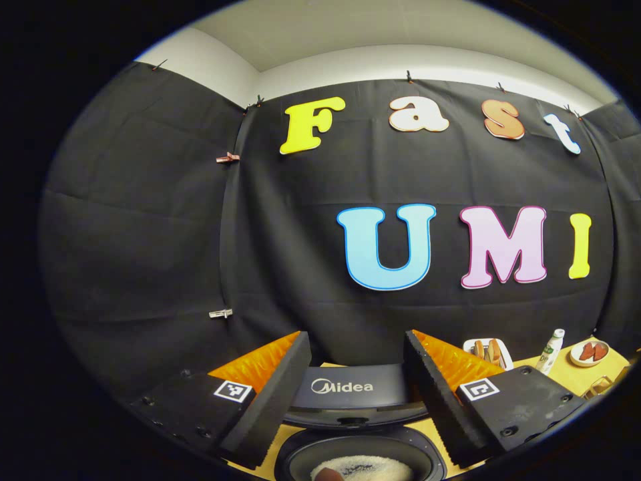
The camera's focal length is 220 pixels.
From the lens, the point at (179,298) is about 64.4 cm away.
The z-distance from the camera to the point at (186,186) is 69.9 cm.
The distance between the camera and the point at (275,209) comes out to 79.8 cm.
The distance separating the point at (186,186) and the point at (238,341) is roughly 77.4 cm.
Between the point at (279,103) and the point at (483,149), the one lying at greater depth is the point at (279,103).
In camera coordinates, the point at (266,285) has a depth of 80.1 cm.
Along the camera's viewing axis, the point at (238,341) is 82.9 cm out.
